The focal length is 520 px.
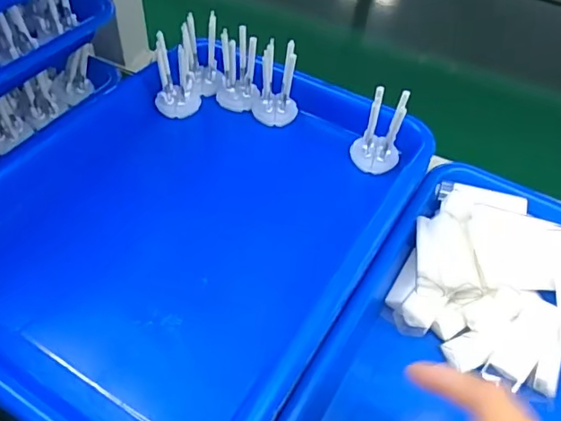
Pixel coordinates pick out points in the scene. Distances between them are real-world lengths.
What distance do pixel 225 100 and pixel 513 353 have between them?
0.975 ft

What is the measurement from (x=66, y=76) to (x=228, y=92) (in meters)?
0.15

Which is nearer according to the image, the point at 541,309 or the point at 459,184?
the point at 541,309

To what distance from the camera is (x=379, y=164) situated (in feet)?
1.35

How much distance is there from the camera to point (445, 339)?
0.35 meters

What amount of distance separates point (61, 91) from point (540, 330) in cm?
42.7

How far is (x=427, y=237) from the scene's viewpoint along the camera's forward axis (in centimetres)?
37.2

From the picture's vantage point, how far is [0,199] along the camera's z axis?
35.9 cm

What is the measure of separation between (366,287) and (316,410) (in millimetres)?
85

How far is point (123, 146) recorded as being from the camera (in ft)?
1.39

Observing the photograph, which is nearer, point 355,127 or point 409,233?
point 409,233

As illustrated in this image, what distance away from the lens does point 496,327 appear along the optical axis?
34.5cm

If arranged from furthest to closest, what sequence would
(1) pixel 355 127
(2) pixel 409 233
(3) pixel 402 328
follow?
(1) pixel 355 127 > (2) pixel 409 233 > (3) pixel 402 328

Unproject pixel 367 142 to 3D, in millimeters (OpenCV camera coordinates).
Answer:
(68, -52, 406)

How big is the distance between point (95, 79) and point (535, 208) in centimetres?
39.4

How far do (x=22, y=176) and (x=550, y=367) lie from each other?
0.38m

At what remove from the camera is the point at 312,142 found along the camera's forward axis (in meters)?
0.44

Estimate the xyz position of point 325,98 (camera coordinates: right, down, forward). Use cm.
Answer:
(3.8, -9.5, 44.2)

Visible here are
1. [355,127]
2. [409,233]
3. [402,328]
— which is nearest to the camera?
[402,328]

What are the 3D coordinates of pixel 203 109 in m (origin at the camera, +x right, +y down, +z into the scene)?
(-0.066, -0.087, 0.454)

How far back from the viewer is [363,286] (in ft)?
1.14

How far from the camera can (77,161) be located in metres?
0.40

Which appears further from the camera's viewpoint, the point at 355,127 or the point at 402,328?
the point at 355,127
